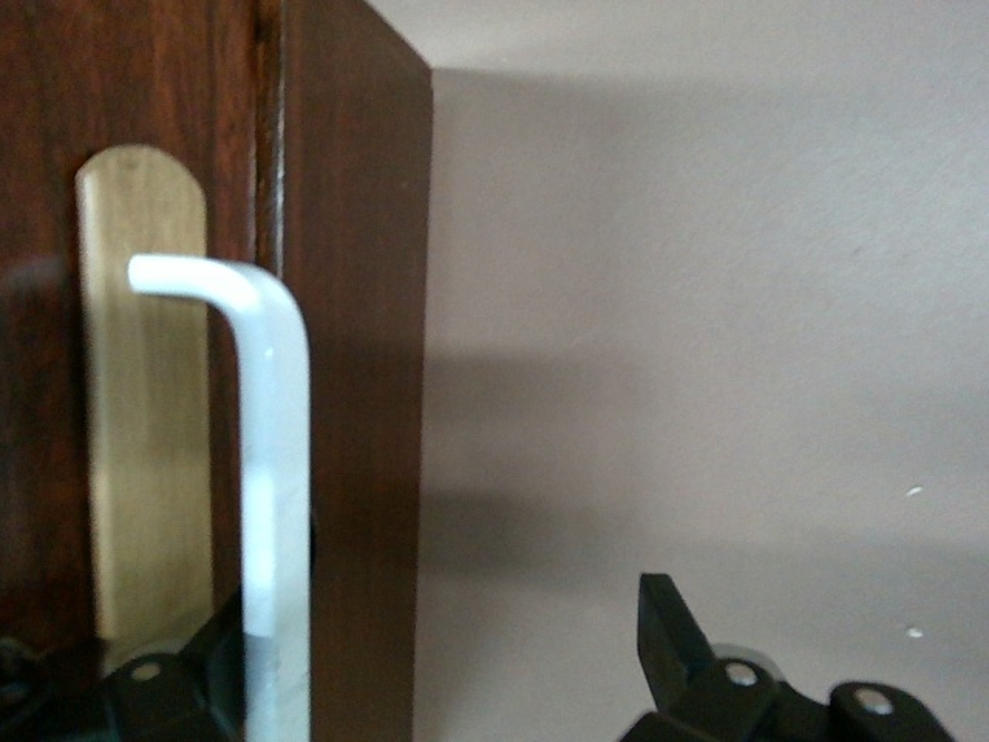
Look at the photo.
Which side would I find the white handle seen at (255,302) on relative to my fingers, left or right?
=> Left.
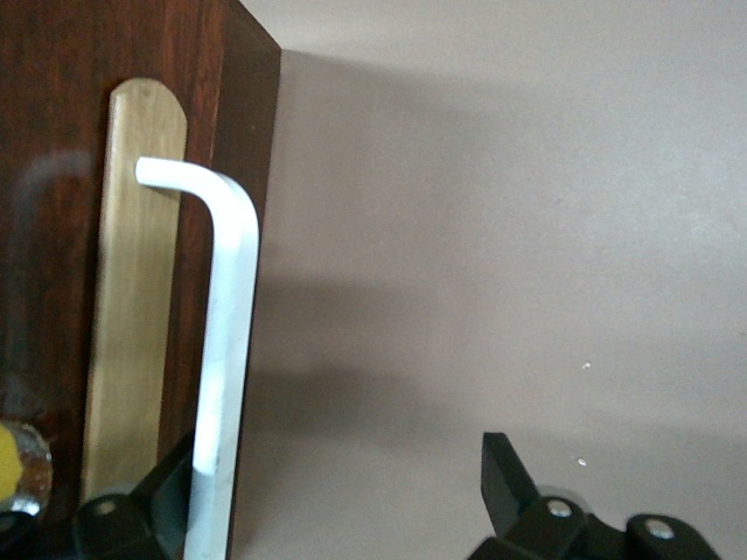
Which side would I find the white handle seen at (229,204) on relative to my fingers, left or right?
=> Left.
